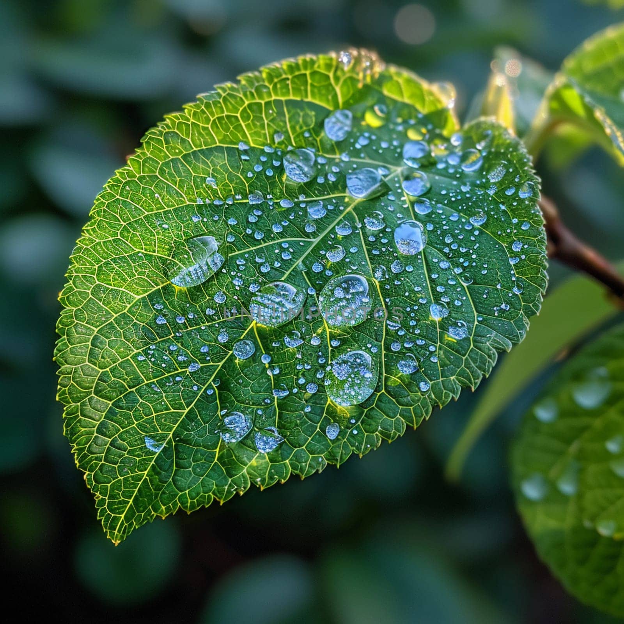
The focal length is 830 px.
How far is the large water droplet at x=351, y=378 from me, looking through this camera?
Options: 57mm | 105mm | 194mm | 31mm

105mm

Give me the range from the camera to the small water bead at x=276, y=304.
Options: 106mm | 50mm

106mm

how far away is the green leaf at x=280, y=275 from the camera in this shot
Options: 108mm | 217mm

108mm

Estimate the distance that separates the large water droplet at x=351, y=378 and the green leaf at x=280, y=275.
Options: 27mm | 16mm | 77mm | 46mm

16mm

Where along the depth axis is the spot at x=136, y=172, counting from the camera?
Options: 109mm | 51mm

109mm

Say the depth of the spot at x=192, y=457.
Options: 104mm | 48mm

104mm

